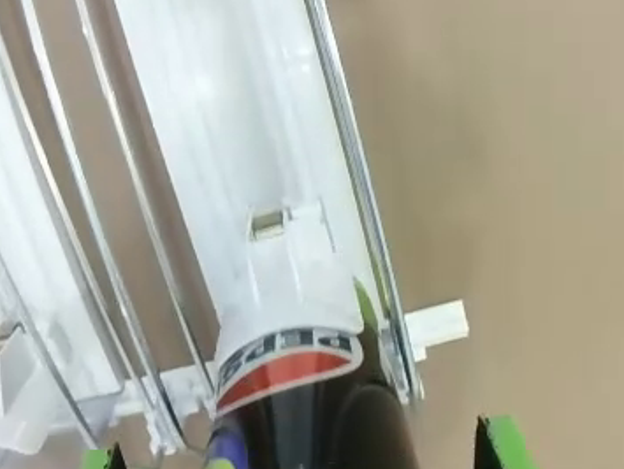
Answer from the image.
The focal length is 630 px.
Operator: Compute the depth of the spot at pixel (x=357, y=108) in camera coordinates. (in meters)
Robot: 0.234 m
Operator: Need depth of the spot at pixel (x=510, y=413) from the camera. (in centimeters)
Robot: 27.9 cm
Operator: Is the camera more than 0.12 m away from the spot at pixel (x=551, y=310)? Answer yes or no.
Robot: yes
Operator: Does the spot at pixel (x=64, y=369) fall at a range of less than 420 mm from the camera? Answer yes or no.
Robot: yes
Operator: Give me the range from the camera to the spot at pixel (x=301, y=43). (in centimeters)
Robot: 22.2 cm
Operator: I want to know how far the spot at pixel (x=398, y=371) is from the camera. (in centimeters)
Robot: 26.5 cm
